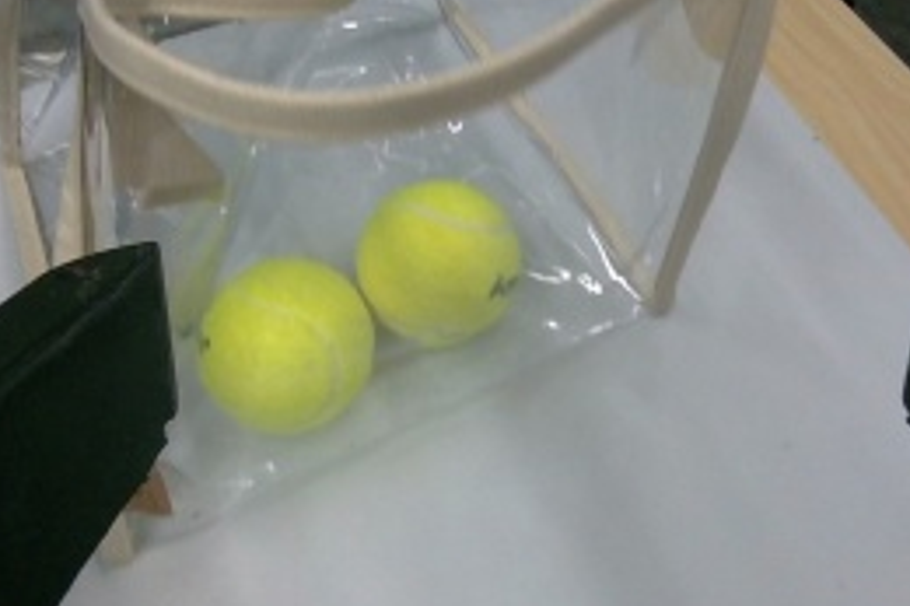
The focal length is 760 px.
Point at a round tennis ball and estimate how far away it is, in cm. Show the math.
Position in the image: (288, 320)
Edges: (224, 407), (348, 283)
Size in pixels = sqrt((348 - 224)^2 + (407 - 283)^2) = 175 px
Actual size ≈ 6.1 cm
Depth = focal length * actual size / size in pixels = 760 * 6.1 / 175 = 26.5 cm
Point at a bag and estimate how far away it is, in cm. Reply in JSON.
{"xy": [474, 22], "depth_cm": 42.5}
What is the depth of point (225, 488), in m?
0.300
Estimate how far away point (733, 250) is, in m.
0.357
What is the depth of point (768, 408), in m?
0.320
